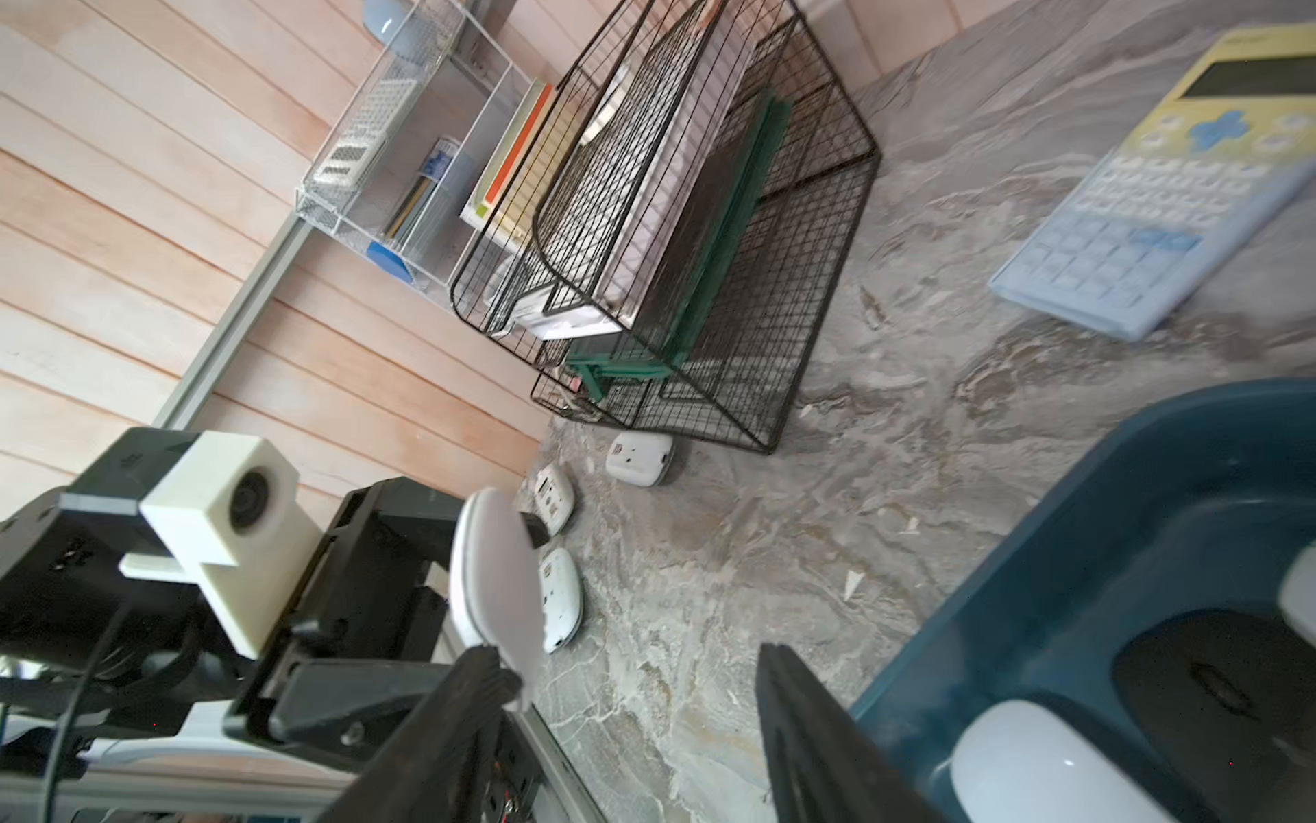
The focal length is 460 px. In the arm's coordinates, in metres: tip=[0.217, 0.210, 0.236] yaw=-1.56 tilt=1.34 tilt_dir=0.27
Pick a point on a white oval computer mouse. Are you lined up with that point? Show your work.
White oval computer mouse: pixel (1030, 773)
Spot straight below the gripper: (995, 776)
Offset right in the picture ≈ 0.012 m
Offset up in the picture ≈ 0.000 m
Picture right, in the arm's axes = (cos(yaw), sin(yaw)) = (cos(-1.56), sin(-1.56)) = (0.011, -1.000)
Picture up, in the arm's axes = (-sin(yaw), cos(yaw)) = (1.000, 0.011)
Move = offset right × picture right + offset up × picture up = 0.012 × (0.011, -1.000) + 0.000 × (1.000, 0.011) = (0.000, -0.012) m
Target = tip + move = (0.217, 0.210) + (0.000, -0.012) = (0.217, 0.198) m
Length of the move = √(0.000² + (-0.012)²) = 0.012 m
Lined up (within 0.02 m)? 0.012 < 0.02, so yes
